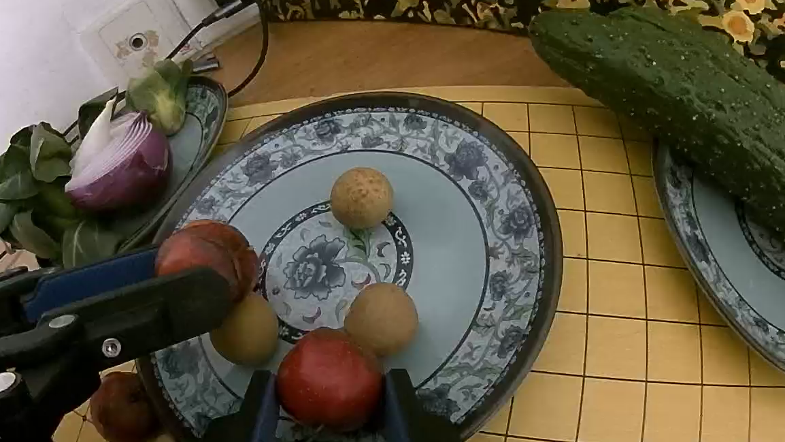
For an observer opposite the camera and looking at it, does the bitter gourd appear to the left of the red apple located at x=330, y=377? yes
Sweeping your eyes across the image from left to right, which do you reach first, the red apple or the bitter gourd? the red apple
